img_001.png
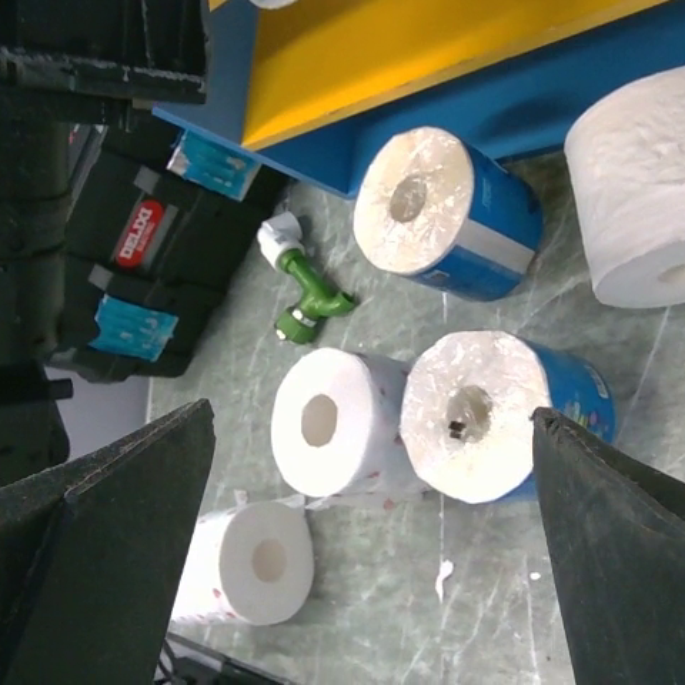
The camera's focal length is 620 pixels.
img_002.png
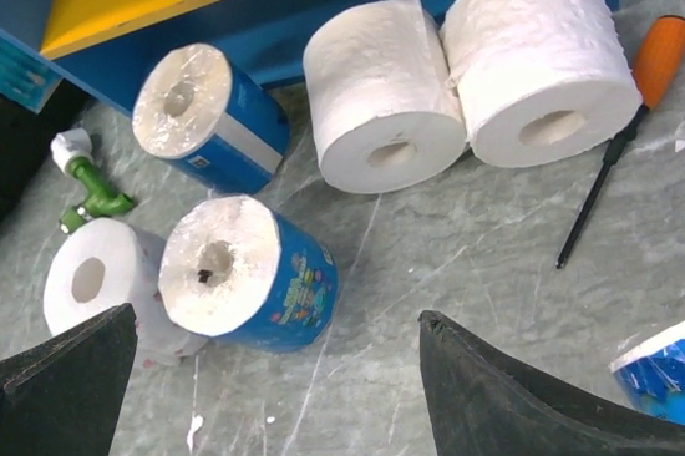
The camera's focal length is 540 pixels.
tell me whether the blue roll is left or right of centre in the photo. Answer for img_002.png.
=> left
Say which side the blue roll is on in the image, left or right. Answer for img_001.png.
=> right
